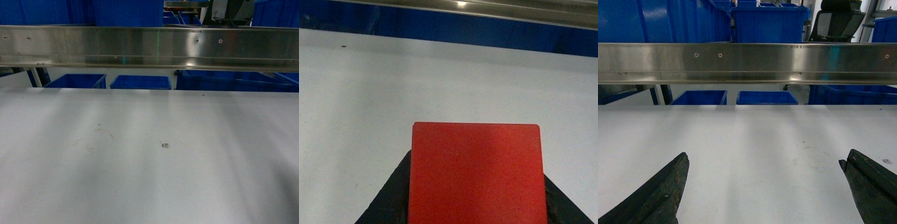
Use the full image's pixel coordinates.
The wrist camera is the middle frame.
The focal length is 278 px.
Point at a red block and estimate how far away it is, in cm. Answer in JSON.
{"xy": [476, 193], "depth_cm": 7.3}
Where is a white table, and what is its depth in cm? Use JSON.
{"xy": [319, 106], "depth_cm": 32.2}
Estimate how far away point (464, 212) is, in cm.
7.2
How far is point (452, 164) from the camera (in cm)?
7.5
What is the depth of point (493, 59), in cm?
40.8
